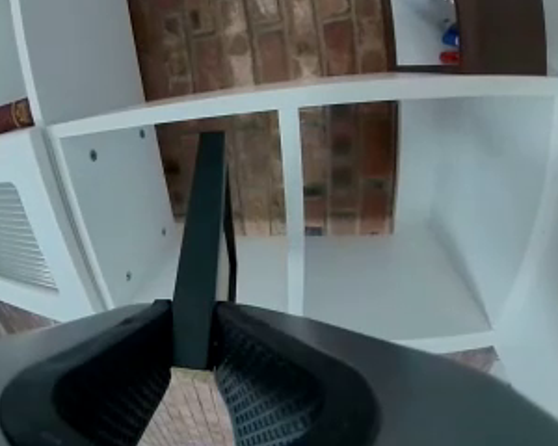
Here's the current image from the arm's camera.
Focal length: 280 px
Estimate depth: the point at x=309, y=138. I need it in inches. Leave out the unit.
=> 20.3
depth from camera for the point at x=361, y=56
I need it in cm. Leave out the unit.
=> 43.9
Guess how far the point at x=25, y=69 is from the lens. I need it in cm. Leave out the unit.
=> 17.9
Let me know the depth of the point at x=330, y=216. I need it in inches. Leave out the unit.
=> 23.6
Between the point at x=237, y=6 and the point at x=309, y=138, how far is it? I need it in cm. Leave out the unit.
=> 27.3
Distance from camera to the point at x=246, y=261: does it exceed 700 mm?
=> No
